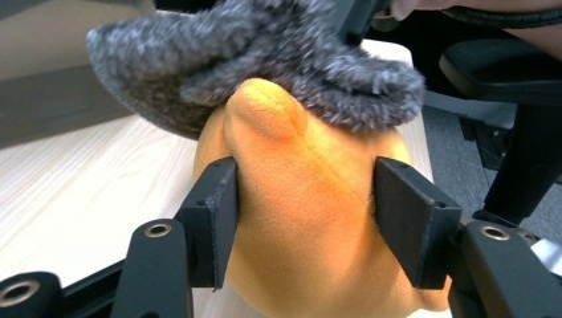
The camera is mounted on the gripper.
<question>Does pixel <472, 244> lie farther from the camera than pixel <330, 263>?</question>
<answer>no</answer>
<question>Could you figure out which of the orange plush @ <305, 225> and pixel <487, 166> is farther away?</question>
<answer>pixel <487, 166></answer>
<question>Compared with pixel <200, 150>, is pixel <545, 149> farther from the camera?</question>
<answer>yes</answer>
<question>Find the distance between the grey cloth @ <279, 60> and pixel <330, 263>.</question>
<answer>0.073 m</answer>
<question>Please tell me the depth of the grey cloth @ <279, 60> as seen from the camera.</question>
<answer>0.107 m</answer>
